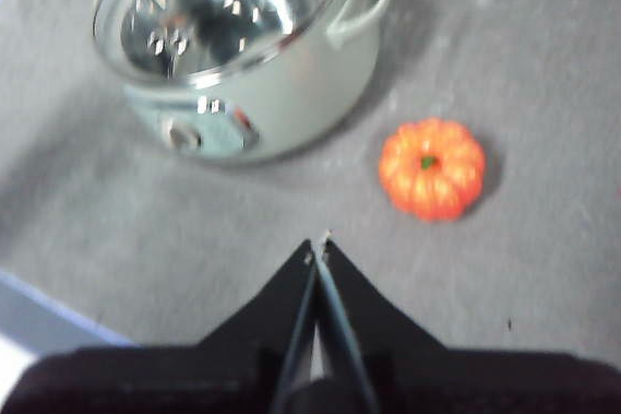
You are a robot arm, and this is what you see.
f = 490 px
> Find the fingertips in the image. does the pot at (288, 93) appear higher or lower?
higher
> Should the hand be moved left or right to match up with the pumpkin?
right
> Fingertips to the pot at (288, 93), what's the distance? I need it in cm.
27.2 centimeters
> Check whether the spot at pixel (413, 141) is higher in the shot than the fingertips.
yes
